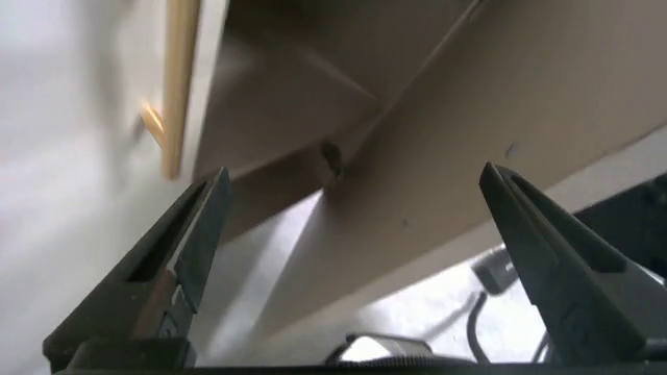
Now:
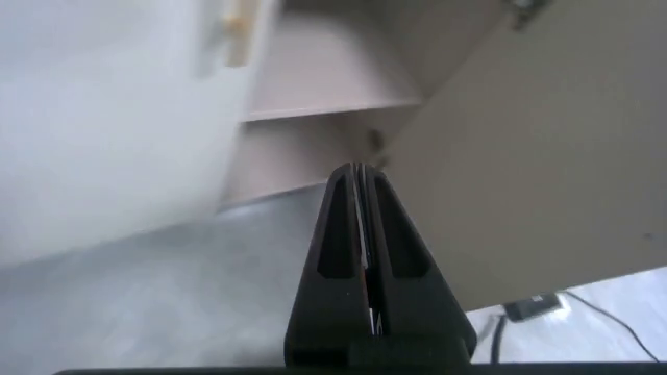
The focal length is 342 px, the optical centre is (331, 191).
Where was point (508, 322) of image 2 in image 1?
[487, 298]
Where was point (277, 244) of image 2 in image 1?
[244, 289]
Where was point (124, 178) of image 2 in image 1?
[25, 318]
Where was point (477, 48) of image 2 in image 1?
[440, 45]
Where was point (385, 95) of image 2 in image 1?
[341, 110]
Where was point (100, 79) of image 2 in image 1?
out of view
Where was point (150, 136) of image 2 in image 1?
[52, 267]
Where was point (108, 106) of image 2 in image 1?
out of view
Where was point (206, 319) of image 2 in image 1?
out of view
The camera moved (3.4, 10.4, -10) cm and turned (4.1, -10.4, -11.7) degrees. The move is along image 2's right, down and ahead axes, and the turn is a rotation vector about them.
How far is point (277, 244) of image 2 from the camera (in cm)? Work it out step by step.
Same point in image 1: (244, 289)
Lens distortion: small
With the camera's turn undone = (244, 289) rotated by (-4.1, 10.4, 11.7) degrees = (286, 299)
Parallax in y = 299 - 244 = 55 px
Pixels from centre = 299 - 191 = 108 px
Depth = (focal length · move down - pixels from centre · move ahead) / parallax = (342 · 10.4 - 108 · (-10)) / 55 = (3556.8 - (-1080)) / 55 = 4636.8 / 55 = 84.3 cm
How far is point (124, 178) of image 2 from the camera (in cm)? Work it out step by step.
Same point in image 1: (25, 318)
Lens distortion: small
With the camera's turn undone = (25, 318) rotated by (-4.1, 10.4, 11.7) degrees = (99, 275)
Parallax in y = 275 - 178 = 97 px
Pixels from centre = 275 - 191 = 84 px
Depth = (focal length · move down - pixels from centre · move ahead) / parallax = (342 · 10.4 - 84 · (-10)) / 97 = (3556.8 - (-840)) / 97 = 4396.8 / 97 = 45.3 cm
